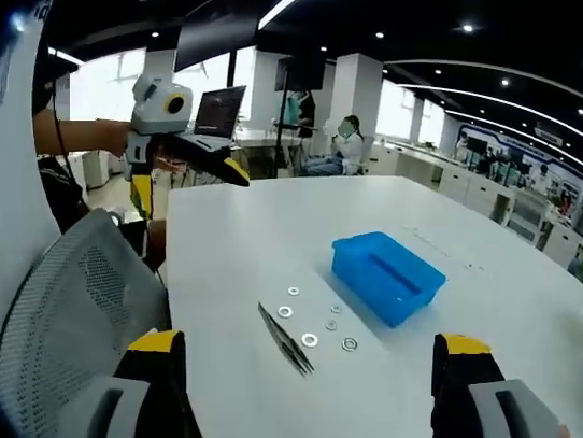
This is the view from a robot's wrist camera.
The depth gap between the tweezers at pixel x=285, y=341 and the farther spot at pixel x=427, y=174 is 284 centimetres.
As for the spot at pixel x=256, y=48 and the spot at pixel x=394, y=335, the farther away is the spot at pixel x=256, y=48.
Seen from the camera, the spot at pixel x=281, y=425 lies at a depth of 15 centimetres.
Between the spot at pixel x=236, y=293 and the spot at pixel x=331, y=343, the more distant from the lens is the spot at pixel x=236, y=293.
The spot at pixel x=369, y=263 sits 40 centimetres from the camera.
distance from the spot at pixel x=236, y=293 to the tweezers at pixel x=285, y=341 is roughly 11 centimetres
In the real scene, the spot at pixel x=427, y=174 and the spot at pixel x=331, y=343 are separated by 362 centimetres, point to point.
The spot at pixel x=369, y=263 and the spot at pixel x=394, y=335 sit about 17 centimetres from each other.
